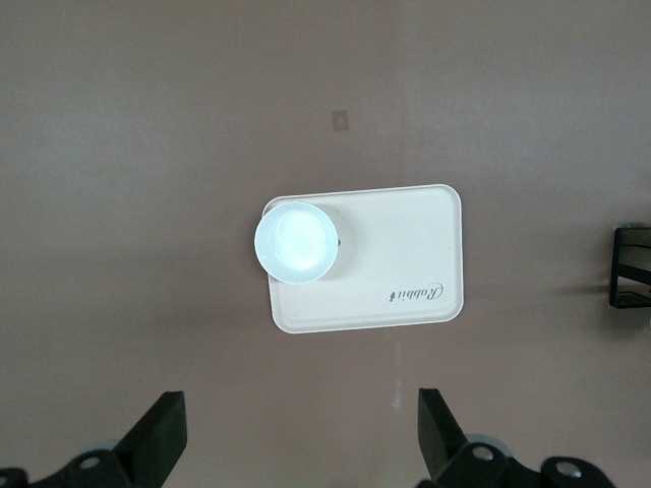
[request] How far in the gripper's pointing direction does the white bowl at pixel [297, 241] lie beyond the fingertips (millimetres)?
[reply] Approximately 437 mm
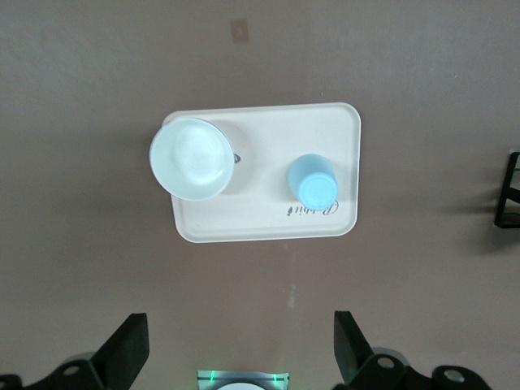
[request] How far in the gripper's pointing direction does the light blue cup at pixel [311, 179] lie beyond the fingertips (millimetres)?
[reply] Approximately 270 mm
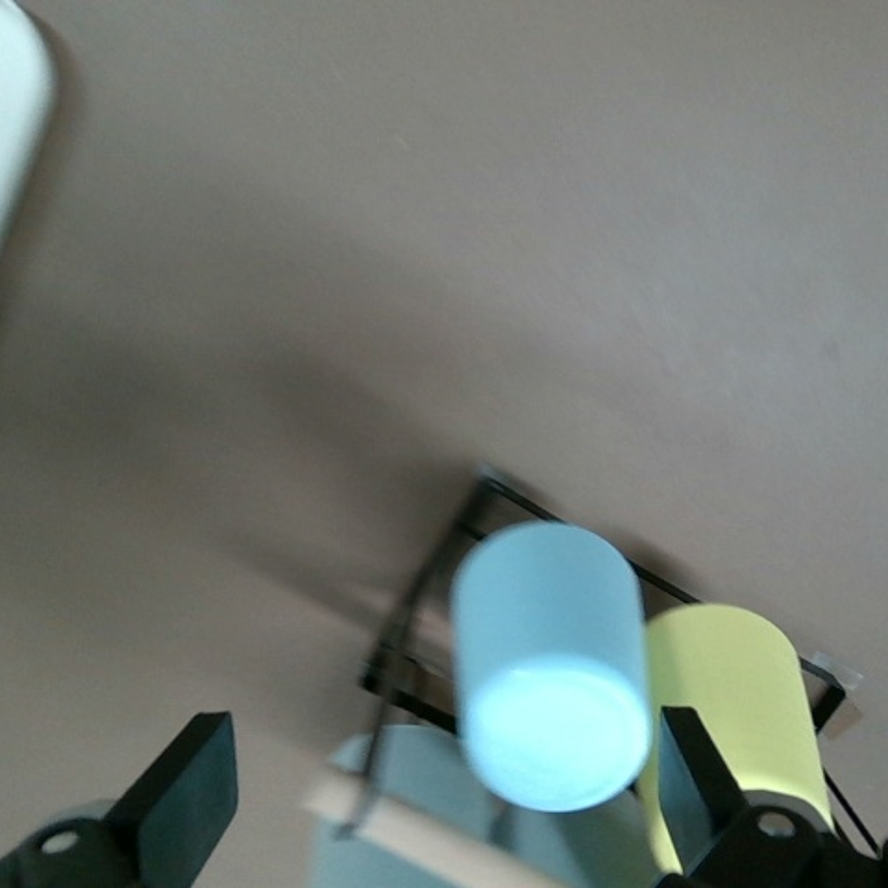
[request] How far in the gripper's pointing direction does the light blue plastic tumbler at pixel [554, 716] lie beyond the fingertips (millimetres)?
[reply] Approximately 54 mm
